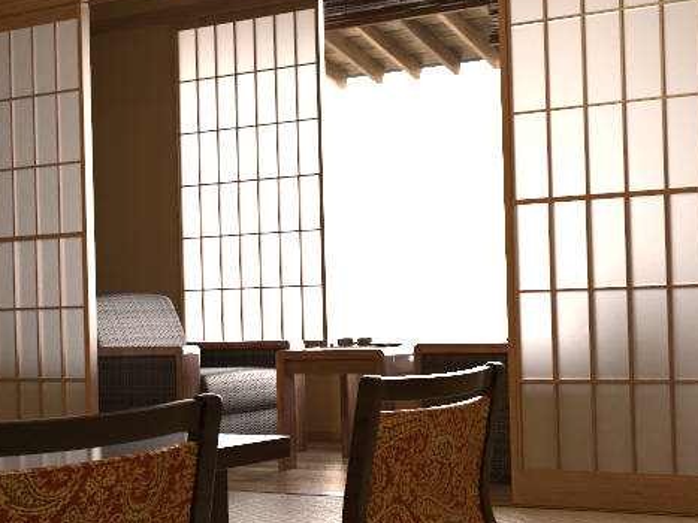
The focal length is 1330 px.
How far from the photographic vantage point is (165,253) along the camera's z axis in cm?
744

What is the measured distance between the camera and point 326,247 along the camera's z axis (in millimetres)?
6827

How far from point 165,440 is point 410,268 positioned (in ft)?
34.4

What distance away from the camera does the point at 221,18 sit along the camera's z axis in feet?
23.7

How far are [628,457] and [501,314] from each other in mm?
6643

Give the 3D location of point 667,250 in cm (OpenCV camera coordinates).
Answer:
(99, -3, 406)

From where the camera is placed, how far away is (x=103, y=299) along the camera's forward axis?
622 cm

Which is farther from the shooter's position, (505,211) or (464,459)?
(505,211)

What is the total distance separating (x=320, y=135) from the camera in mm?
6843

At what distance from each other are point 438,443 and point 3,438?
1007 mm

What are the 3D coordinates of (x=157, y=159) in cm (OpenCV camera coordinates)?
(-106, -57, 747)

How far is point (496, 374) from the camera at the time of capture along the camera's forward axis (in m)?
2.60

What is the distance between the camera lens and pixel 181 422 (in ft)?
5.97

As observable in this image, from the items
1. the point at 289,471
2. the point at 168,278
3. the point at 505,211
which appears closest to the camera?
the point at 505,211

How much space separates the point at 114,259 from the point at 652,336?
3.05 meters

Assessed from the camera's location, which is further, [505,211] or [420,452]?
[505,211]

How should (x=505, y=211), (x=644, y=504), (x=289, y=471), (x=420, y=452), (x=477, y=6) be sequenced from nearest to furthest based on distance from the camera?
(x=420, y=452), (x=644, y=504), (x=505, y=211), (x=289, y=471), (x=477, y=6)

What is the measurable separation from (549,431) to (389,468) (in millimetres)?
4406

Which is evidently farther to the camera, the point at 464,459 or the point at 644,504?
the point at 644,504

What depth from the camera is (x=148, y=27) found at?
7523 mm

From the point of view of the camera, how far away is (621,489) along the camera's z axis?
13.5ft

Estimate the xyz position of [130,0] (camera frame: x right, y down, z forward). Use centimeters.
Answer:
(-122, -146, 758)

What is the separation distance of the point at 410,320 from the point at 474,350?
8.86 metres
